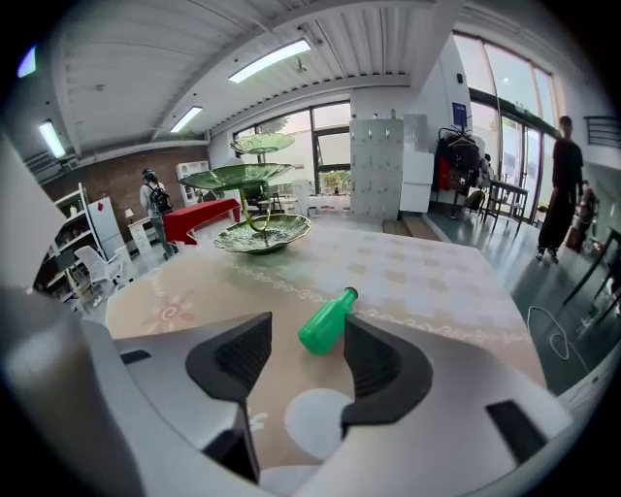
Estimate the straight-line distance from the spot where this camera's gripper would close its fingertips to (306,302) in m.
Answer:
0.10

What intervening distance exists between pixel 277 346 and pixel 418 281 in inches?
9.14

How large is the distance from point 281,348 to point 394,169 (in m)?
2.82

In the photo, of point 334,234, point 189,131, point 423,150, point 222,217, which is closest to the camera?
point 334,234

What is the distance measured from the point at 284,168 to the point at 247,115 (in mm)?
4522

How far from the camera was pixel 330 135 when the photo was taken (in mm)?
2862

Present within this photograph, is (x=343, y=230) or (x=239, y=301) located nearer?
(x=239, y=301)

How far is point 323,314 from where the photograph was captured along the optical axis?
0.14 m

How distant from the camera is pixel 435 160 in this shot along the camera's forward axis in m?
1.86

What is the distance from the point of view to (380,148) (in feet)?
6.68

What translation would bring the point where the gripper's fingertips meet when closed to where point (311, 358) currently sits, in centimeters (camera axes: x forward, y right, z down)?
(2.3, 1.1, 6.4)

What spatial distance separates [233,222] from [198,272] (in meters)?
1.49

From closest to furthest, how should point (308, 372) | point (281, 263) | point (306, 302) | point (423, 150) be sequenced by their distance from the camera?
point (308, 372) → point (306, 302) → point (281, 263) → point (423, 150)

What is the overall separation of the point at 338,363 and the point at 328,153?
147.30 inches

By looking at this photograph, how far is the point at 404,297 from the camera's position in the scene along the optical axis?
18.4 cm

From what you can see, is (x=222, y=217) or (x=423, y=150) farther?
(x=423, y=150)

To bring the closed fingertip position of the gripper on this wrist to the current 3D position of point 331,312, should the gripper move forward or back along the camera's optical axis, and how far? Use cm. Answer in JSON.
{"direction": "forward", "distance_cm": 3.9}

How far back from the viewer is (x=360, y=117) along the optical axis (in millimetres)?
2131

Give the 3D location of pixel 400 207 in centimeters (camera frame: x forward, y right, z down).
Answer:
(228.5, 162.0, -66.1)

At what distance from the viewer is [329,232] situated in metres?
0.42

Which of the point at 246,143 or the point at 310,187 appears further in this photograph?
the point at 310,187

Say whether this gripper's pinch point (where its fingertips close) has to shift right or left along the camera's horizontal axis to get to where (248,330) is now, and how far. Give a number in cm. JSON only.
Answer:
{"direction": "left", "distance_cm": 2.5}

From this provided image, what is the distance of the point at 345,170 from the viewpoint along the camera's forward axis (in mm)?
3052

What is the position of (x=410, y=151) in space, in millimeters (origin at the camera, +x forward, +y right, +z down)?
(1839, 1658, -1498)

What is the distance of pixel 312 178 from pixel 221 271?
11.918ft

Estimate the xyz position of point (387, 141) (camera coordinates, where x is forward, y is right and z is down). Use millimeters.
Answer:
(1943, 1313, -1708)

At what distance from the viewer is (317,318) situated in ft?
0.46
